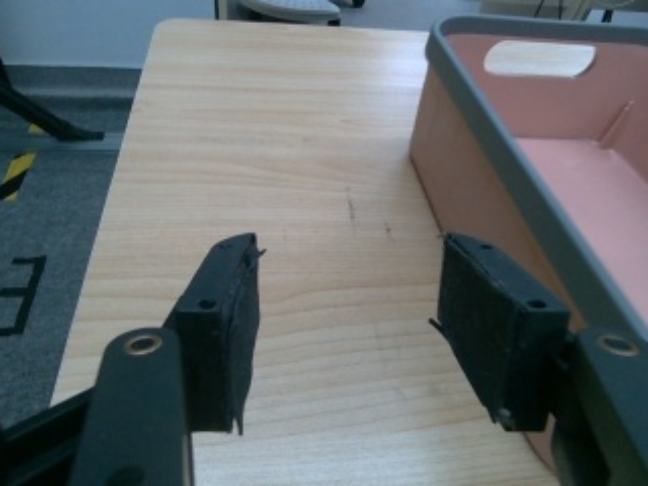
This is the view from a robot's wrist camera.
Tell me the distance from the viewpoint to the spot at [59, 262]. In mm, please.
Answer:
948 millimeters.
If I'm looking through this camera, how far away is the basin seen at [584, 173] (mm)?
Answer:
333 millimeters.
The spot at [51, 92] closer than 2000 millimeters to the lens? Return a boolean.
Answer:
True
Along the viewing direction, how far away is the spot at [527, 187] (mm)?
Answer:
176 millimeters.
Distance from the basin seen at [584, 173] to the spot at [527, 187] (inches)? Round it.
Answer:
8 inches.
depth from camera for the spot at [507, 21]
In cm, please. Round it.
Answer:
29 centimeters.
